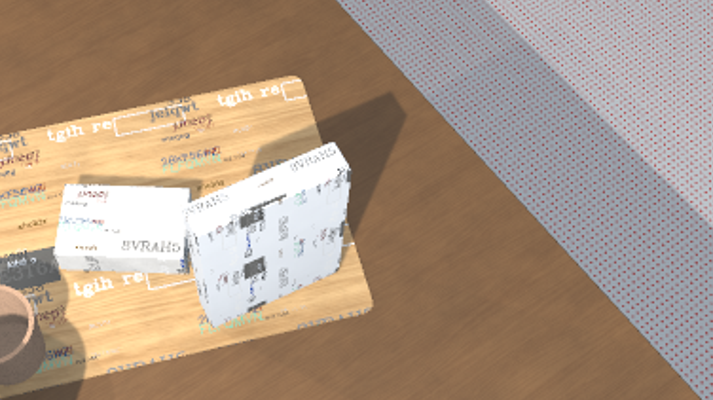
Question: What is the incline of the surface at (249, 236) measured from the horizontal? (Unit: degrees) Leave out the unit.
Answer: 90

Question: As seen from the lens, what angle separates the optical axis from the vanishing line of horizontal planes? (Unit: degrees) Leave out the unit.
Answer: 60

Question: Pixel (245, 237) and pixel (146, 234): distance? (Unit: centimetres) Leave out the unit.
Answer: 16.6

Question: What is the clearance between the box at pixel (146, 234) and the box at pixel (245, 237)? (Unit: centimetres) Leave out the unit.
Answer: 3.3

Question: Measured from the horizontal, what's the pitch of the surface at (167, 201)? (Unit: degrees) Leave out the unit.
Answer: 0

